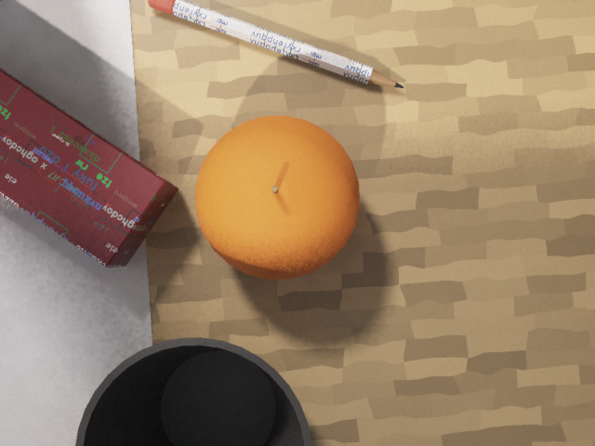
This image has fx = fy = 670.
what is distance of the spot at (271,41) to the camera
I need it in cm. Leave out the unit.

34

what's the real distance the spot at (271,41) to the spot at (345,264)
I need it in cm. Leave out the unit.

12

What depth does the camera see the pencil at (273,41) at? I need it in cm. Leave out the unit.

34

